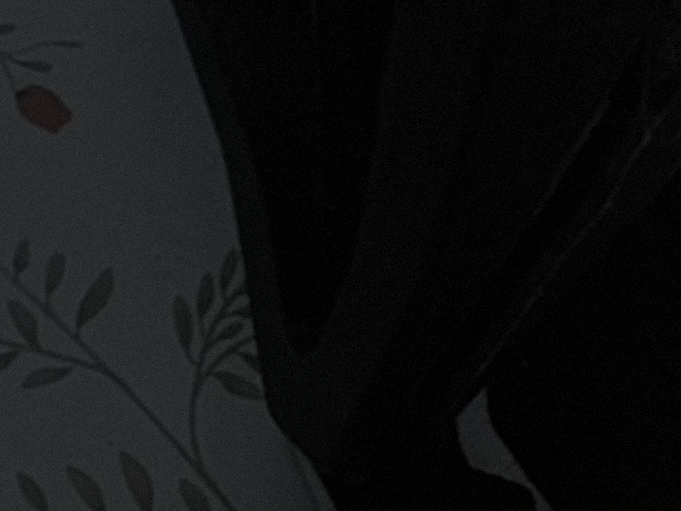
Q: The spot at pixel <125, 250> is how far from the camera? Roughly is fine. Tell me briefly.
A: About 0.11m from the camera.
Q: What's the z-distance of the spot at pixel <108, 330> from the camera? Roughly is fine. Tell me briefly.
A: Estimated at 0.11m.
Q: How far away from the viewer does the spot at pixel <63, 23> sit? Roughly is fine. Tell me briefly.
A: It's about 0.12m away.
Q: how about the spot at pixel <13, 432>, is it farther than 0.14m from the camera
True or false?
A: False.
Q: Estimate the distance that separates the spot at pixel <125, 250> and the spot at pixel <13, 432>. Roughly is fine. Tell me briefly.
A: Somewhere around 0.03m.
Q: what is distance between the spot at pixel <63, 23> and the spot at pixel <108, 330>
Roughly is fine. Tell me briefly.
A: roughly 0.05m
